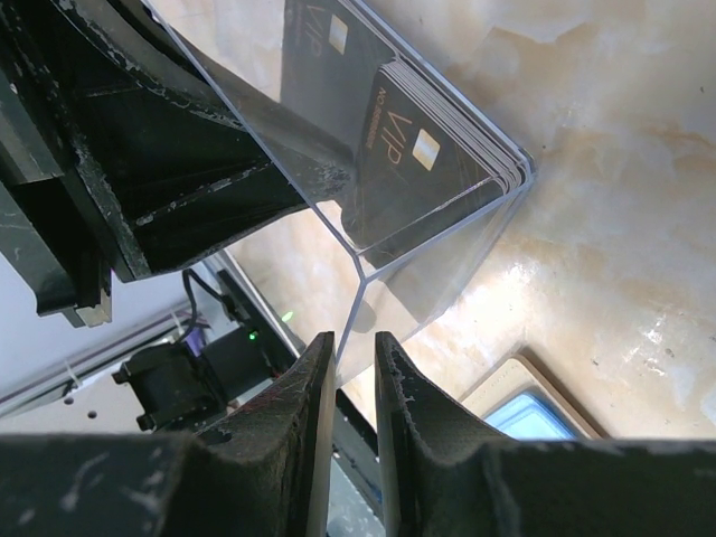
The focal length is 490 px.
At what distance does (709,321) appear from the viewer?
0.363ft

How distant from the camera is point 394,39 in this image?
0.498 feet

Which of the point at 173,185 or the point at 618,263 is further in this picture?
the point at 173,185

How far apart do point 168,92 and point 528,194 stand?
101mm

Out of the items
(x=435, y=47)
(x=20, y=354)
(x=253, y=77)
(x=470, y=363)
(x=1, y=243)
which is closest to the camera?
(x=1, y=243)

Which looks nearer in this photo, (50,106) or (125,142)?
(50,106)

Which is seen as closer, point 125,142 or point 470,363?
point 125,142

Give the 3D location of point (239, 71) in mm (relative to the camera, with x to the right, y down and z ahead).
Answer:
(-64, -107, 264)

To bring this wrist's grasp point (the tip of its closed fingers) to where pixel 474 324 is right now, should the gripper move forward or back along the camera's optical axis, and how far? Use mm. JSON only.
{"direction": "forward", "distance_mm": 43}

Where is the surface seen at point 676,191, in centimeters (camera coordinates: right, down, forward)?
(7.0, -1.7, 10.4)

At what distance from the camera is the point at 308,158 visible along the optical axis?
0.16 meters

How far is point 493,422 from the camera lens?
0.643 ft

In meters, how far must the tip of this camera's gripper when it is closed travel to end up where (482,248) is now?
0.05

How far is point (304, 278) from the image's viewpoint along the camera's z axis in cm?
33.7

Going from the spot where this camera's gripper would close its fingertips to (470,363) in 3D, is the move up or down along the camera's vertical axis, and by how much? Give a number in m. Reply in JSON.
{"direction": "down", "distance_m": 0.020}

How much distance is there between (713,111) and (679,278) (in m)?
0.04

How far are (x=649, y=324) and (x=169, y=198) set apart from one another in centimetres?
14.2

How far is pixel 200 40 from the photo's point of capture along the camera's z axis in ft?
0.96

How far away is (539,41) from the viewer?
11.5 cm

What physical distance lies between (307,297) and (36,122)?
0.26 meters

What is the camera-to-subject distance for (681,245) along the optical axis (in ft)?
0.35

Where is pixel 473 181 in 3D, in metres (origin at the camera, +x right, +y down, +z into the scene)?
(0.033, -0.024, 0.136)

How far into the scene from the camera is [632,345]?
0.13 m

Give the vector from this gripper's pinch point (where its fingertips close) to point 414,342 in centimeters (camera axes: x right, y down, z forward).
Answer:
(2.9, 1.6, 9.3)

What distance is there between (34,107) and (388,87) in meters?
0.10

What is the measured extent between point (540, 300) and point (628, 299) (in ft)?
0.10

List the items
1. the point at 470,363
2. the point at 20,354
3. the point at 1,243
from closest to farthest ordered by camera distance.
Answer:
the point at 1,243 → the point at 470,363 → the point at 20,354
